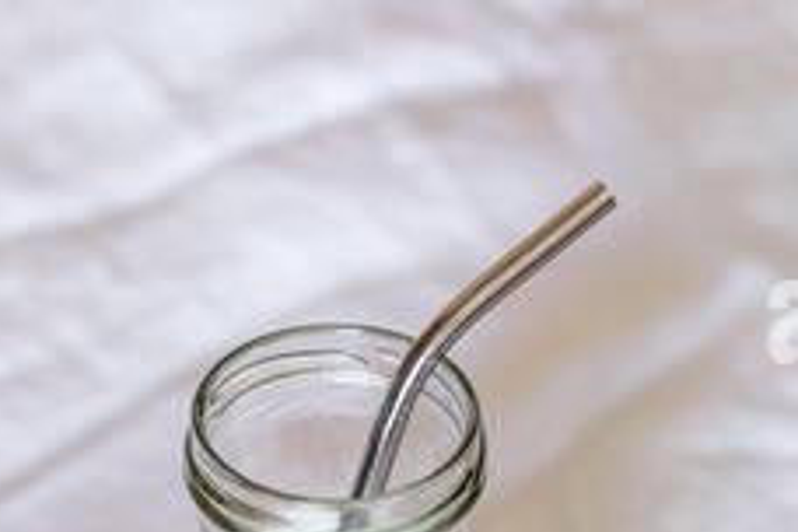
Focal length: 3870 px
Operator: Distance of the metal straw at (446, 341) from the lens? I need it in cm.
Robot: 75.7cm
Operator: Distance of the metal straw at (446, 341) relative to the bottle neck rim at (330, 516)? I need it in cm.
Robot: 4.2cm
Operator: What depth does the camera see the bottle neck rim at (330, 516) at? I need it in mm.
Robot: 751mm
